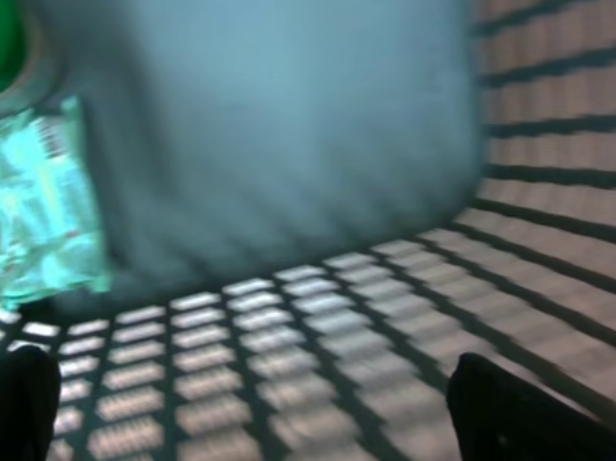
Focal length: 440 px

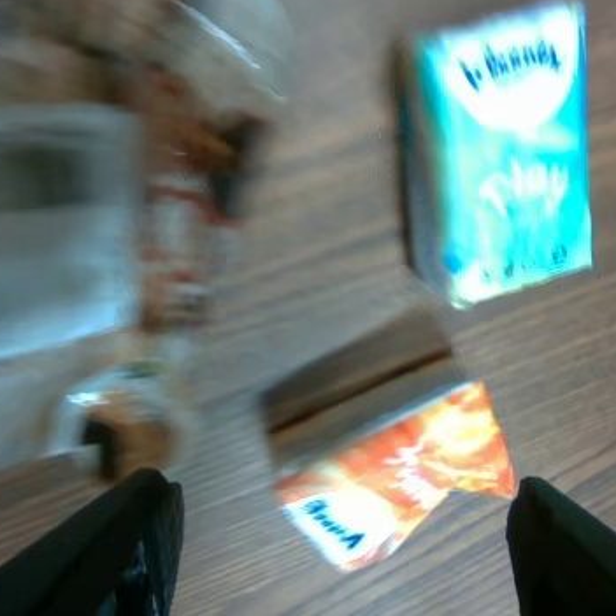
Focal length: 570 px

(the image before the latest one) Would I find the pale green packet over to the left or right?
left
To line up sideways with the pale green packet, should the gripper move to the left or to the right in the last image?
right
